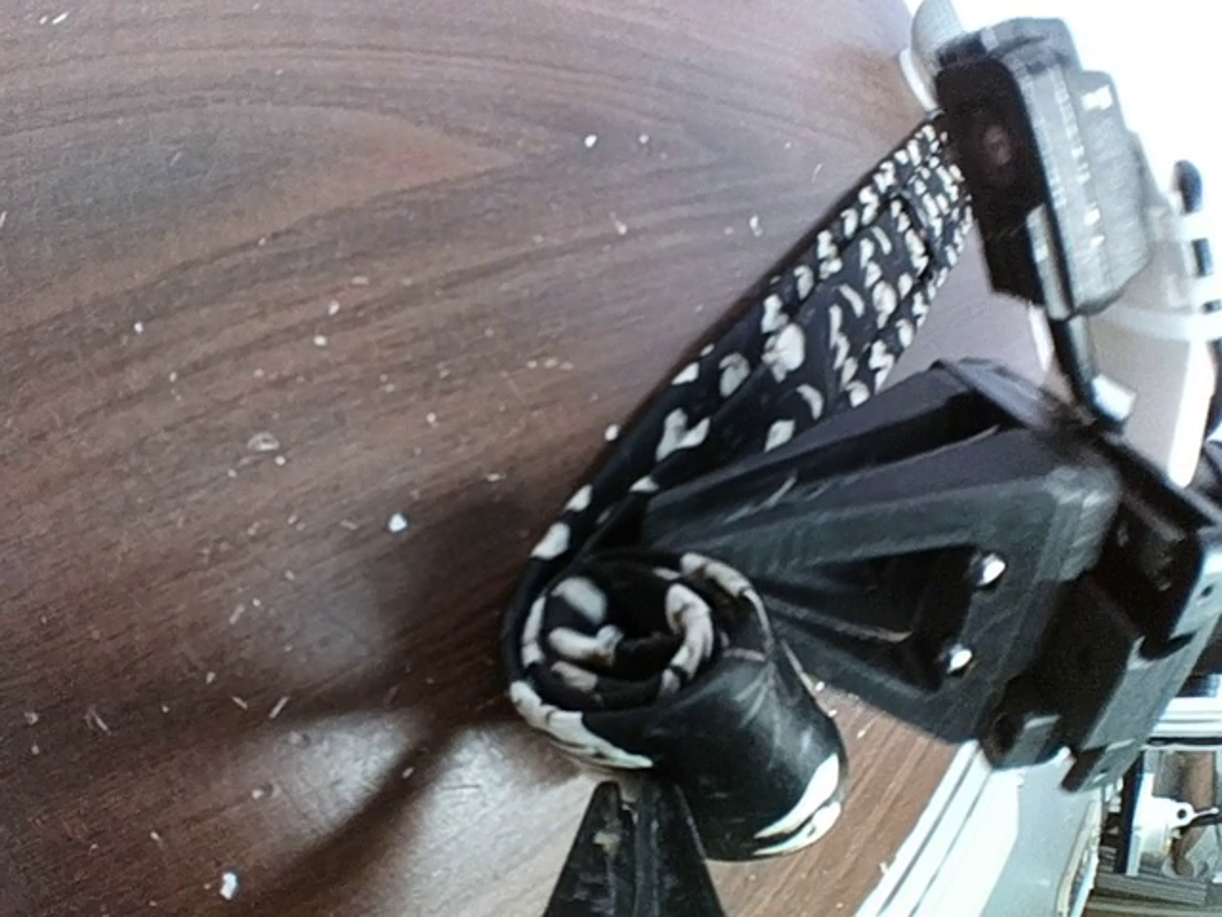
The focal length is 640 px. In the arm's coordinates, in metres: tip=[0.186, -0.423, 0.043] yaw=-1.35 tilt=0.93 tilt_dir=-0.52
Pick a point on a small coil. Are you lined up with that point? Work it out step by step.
Small coil: at (640, 660)
Going straight down, the gripper lands at: (521, 763)
Gap right in the picture ≈ -0.003 m
Gap up in the picture ≈ 0.024 m
Picture right, in the arm's axes = (cos(yaw), sin(yaw)) = (cos(-1.35), sin(-1.35)) = (0.219, -0.976)
Picture up, in the arm's axes = (-sin(yaw), cos(yaw)) = (0.976, 0.219)
Move = gap right × picture right + gap up × picture up = -0.003 × (0.219, -0.976) + 0.024 × (0.976, 0.219) = (0.023, 0.008) m
Goal = tip + move = (0.186, -0.423) + (0.023, 0.008) = (0.209, -0.415) m
Length of the move = √(0.023² + 0.008²) = 0.024 m
Lined up (within 0.02 m)? 0.024 ≥ 0.02, so no
